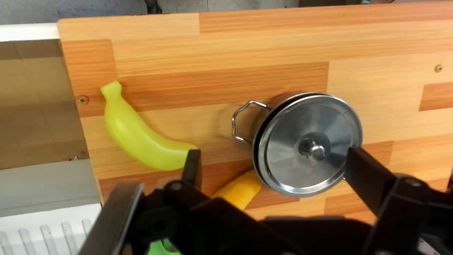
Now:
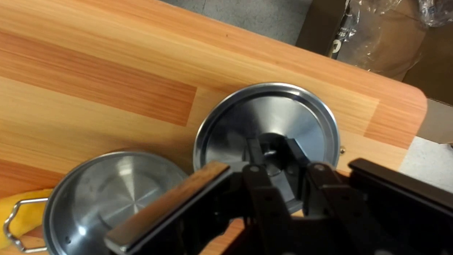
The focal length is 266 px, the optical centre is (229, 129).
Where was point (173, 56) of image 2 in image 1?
[309, 45]
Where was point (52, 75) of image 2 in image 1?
[228, 92]
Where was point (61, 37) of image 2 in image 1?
[229, 62]
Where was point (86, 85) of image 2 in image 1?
[253, 90]
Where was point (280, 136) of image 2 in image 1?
moved
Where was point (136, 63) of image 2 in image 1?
[284, 60]
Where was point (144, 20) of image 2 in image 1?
[284, 26]
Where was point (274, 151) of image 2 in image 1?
on the gripper
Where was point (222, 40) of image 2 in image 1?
[341, 19]
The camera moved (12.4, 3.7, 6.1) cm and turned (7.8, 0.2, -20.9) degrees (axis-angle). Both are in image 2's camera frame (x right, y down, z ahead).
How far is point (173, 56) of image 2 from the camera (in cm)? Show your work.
Match in image 1: (309, 45)
Lens distortion: small
With the camera's turn undone = (309, 45) rotated by (-7.8, -0.2, 20.9) degrees = (324, 115)
Disparity in x = 324 - 173 = 151 px
Pixels from centre = 324 - 229 = 95 px
Depth = (focal length * move right - pixels from centre * move ahead) / disparity = (266 * 12.4 - 95 * 6.1) / 151 = (3298.4 - 579.5) / 151 = 2718.9 / 151 = 18.0 cm
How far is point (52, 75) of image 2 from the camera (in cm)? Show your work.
Match in image 1: (228, 92)
Lens distortion: small
With the camera's turn undone = (228, 92) rotated by (-7.8, -0.2, 20.9) degrees = (234, 130)
Disparity in x = 234 - 52 = 182 px
Pixels from centre = 234 - 229 = 5 px
Depth = (focal length * move right - pixels from centre * move ahead) / disparity = (266 * 12.4 - 5 * 6.1) / 182 = (3298.4 - 30.5) / 182 = 3267.9 / 182 = 18.0 cm
